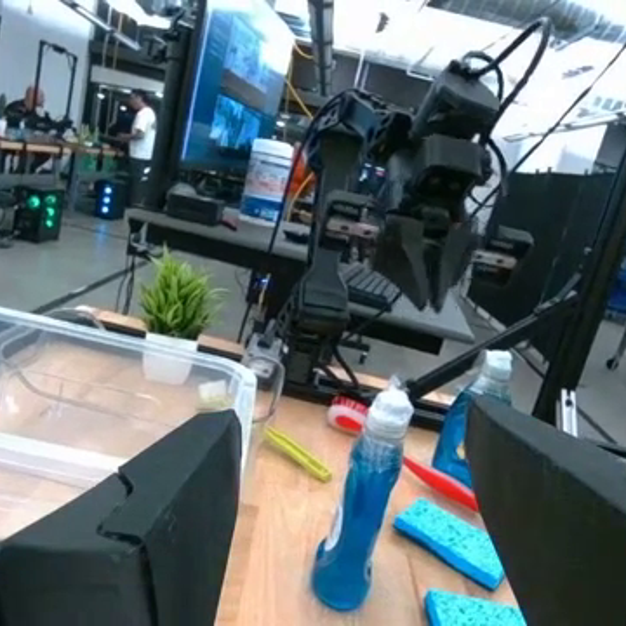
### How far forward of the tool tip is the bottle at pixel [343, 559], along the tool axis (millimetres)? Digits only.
228

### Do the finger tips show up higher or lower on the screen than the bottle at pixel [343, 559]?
higher

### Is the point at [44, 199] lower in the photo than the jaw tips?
no

